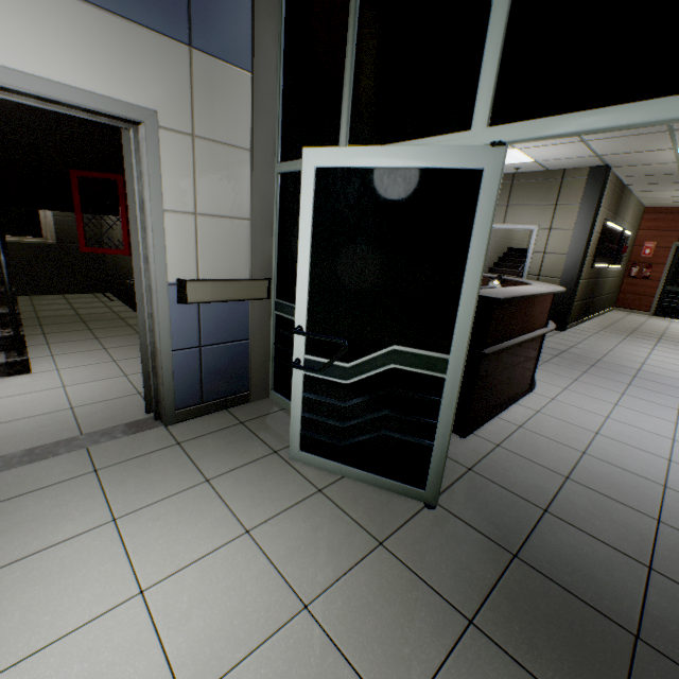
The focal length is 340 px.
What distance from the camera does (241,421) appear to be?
9.28 feet

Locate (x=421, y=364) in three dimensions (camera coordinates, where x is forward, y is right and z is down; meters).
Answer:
(1.89, 0.46, 0.14)

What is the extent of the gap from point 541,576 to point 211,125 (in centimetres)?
333

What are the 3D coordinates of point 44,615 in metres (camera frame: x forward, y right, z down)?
(1.34, -1.17, 1.09)

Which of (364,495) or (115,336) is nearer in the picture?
(364,495)

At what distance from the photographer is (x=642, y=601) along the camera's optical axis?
1.60 meters

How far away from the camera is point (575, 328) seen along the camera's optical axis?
7883 mm

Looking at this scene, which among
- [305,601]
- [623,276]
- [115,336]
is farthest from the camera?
[623,276]

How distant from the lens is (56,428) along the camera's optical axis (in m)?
2.53

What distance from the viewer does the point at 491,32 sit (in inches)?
58.0

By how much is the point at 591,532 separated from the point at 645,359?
17.7 ft

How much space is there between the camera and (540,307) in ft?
11.2

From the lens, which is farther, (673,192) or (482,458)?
(673,192)

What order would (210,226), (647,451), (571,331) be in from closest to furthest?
(210,226), (647,451), (571,331)

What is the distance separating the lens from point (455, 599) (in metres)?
1.54

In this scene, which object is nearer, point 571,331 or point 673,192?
point 571,331

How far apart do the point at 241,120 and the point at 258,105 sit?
18 centimetres

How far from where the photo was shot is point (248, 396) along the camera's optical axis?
10.3 feet

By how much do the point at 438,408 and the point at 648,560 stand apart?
1.36 m

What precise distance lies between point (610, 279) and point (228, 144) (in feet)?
37.5

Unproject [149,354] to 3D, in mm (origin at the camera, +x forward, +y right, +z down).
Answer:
(2600, -1458, 118)

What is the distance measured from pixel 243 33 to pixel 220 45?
0.70ft

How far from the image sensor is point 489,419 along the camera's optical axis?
3.15 m
